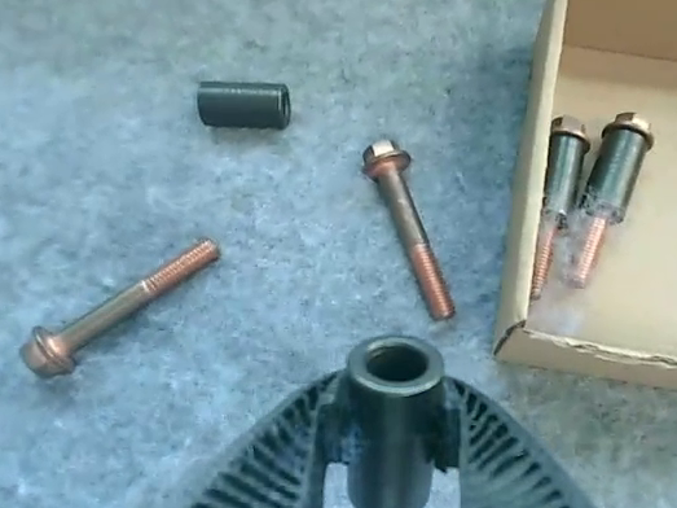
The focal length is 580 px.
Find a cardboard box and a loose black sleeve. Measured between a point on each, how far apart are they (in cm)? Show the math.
Cardboard box: pixel (537, 163), depth ≈ 18.7 cm
Loose black sleeve: pixel (242, 103), depth ≈ 23.8 cm
Difference across the image ≈ 11.6 cm
Depth difference = 23.8 - 18.7 = 5.1 cm
Distance = sqrt(difference across the image^2 + depth difference^2) = sqrt(11.6^2 + 5.1^2) = 12.7 cm
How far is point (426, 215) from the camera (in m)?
0.238
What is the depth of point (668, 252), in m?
0.234
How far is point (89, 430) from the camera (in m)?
0.206
